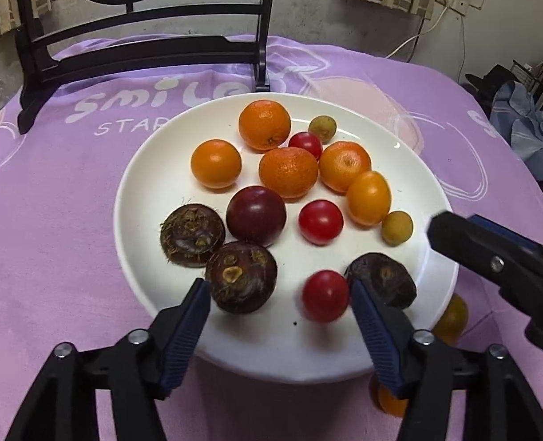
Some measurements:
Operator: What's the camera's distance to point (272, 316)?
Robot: ~6.2 in
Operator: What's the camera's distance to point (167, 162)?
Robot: ~8.2 in
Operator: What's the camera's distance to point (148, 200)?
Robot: ~7.3 in
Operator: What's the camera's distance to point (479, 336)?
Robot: ~6.3 in
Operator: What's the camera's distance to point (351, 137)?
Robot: ~10.1 in
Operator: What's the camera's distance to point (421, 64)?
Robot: ~34.7 in
